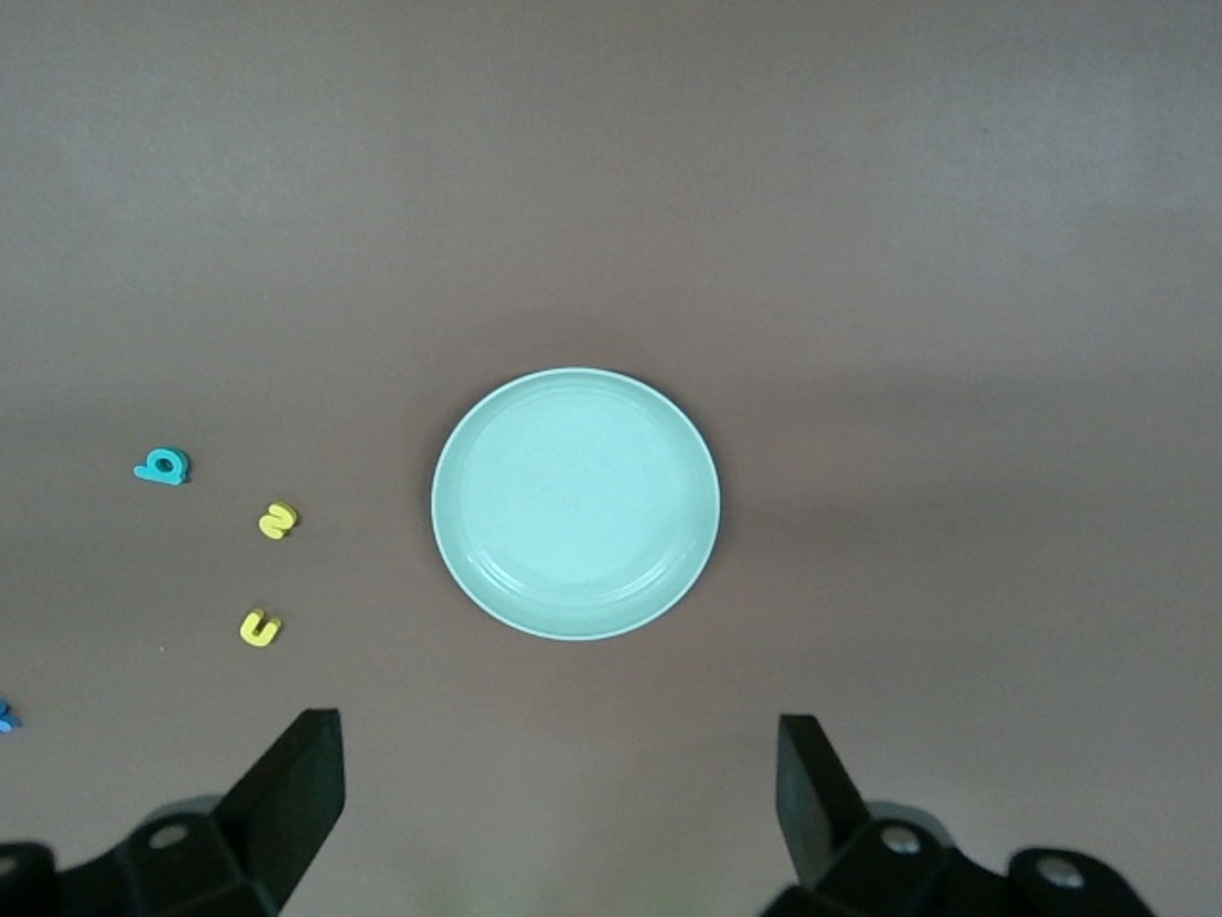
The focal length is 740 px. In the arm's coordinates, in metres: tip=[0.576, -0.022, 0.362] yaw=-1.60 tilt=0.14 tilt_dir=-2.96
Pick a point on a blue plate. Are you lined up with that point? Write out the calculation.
Blue plate: at (575, 482)
Where the gripper would land: (579, 419)
Error right in the image: about -0.004 m
Error up in the image: about -0.045 m
Image right, in the arm's axes = (cos(yaw), sin(yaw)) = (cos(-1.60), sin(-1.60)) = (-0.029, -1.000)
Image up, in the arm's axes = (-sin(yaw), cos(yaw)) = (1.000, -0.029)
Move = error right * image right + error up * image up = -0.004 * (-0.029, -1.000) + (-0.045) * (1.000, -0.029) = (-0.045, 0.005) m
New position = tip + move = (0.576, -0.022) + (-0.045, 0.005) = (0.531, -0.017) m
Distance to move = sqrt((-0.045)^2 + 0.005^2) = 0.045 m
Lined up (within 0.02 m)? 0.045 >= 0.02, so no
